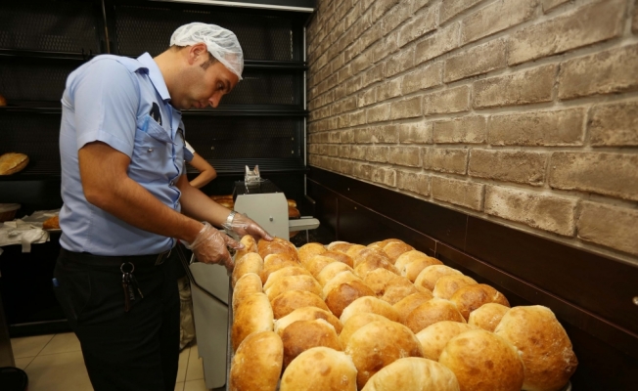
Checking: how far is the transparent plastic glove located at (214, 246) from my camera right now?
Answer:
104.8 cm.
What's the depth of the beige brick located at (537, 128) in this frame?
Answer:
74.0 cm.
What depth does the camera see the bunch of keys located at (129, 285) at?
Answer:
103.5 cm.
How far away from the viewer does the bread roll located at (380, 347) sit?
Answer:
60.3 cm.
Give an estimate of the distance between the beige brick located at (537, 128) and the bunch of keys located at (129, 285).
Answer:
103.1 cm.
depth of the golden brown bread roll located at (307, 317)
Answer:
68.3 cm.
